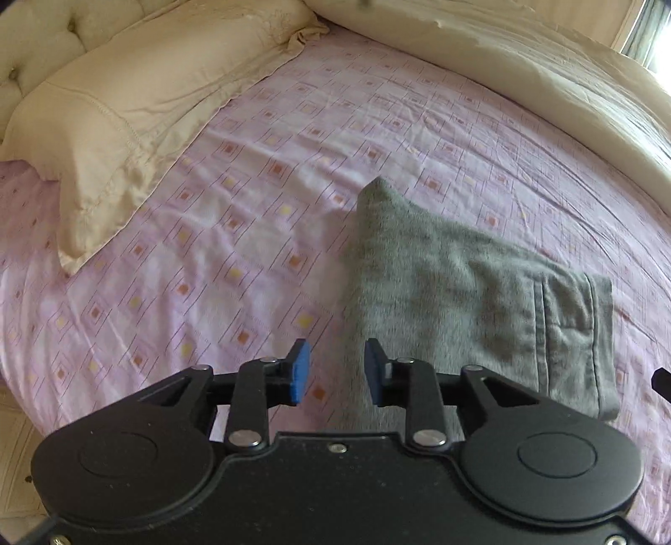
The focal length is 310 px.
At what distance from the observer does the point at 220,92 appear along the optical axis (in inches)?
15.90

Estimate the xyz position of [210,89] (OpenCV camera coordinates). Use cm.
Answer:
(-19.7, -28.9, 39.3)

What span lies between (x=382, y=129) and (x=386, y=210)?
16.6 centimetres

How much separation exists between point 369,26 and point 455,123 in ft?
0.99

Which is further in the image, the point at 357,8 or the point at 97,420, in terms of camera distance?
the point at 357,8

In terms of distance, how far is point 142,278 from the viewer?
279 millimetres

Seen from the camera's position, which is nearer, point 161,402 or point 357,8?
point 161,402

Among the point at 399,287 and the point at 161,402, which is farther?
the point at 399,287

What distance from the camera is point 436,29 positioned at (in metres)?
0.44

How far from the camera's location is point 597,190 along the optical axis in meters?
0.38

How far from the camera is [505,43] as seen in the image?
1.529 ft

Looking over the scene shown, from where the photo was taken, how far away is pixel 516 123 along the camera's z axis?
1.408 feet

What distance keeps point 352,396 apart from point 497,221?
257 mm

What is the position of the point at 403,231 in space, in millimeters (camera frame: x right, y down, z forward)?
(58, -40, 276)

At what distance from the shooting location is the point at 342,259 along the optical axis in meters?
0.29

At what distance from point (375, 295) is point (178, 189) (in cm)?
26.1

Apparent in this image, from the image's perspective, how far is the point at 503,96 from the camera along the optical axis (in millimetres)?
469
